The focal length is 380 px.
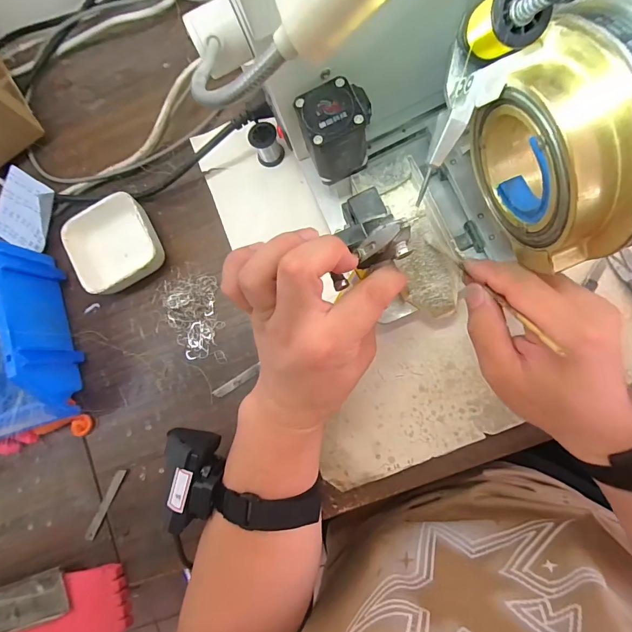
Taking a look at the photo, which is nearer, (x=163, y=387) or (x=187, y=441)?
(x=187, y=441)

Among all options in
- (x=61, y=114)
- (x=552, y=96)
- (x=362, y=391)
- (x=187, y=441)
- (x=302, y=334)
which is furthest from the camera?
(x=61, y=114)

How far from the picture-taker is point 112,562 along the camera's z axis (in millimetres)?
379

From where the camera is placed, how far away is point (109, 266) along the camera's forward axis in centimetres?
40.5

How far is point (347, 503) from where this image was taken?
34.3 cm

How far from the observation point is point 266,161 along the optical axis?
1.287 ft

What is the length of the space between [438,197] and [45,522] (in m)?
0.50

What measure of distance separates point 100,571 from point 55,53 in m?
0.55

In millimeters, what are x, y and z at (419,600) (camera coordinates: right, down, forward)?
(78, 213, 277)

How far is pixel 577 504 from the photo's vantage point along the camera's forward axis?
354 millimetres

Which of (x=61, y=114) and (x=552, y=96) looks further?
(x=61, y=114)

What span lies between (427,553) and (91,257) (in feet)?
1.40

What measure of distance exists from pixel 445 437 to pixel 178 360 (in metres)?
0.27

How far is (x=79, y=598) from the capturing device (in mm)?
364

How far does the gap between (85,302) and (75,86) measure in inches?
9.71

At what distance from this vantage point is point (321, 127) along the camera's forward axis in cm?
26.9

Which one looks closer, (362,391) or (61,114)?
(362,391)

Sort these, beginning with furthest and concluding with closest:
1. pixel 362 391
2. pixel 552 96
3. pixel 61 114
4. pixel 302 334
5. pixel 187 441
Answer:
pixel 61 114, pixel 362 391, pixel 187 441, pixel 302 334, pixel 552 96

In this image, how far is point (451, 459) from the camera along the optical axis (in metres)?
0.34

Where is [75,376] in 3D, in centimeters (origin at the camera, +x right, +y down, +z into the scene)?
(-24.2, 6.1, 39.2)

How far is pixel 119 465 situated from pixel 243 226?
27.0cm

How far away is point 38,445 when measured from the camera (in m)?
0.40

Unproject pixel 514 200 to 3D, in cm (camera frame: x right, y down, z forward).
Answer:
(12.1, -7.0, 22.9)
